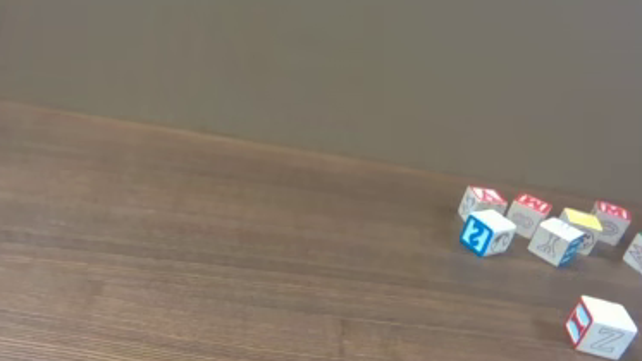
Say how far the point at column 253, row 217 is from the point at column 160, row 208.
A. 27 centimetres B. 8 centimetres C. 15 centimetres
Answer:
B
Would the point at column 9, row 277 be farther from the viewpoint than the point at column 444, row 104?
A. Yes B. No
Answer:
B
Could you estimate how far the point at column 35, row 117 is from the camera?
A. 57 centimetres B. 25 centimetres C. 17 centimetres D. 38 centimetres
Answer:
A
